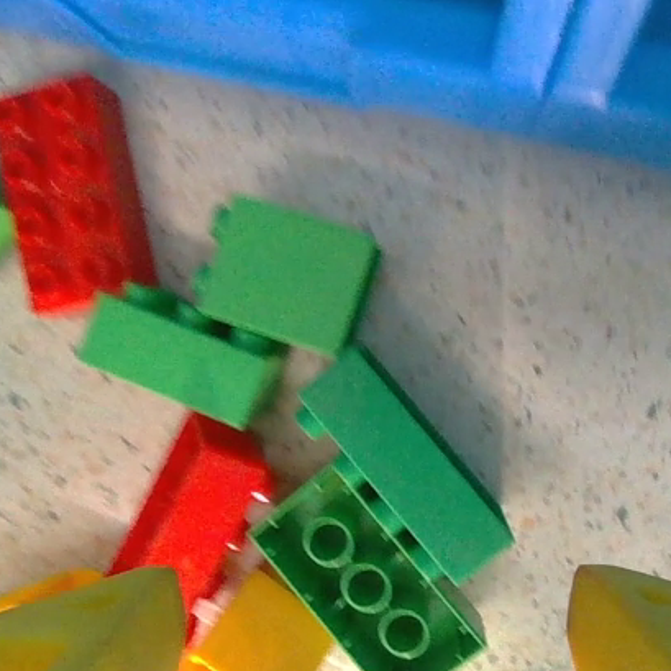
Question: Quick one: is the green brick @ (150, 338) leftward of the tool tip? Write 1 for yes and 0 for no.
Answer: 1

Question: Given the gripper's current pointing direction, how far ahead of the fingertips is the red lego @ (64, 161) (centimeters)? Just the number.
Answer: 11.3

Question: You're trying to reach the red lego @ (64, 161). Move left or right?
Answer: left

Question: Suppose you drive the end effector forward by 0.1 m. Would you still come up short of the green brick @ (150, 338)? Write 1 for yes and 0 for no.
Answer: 0

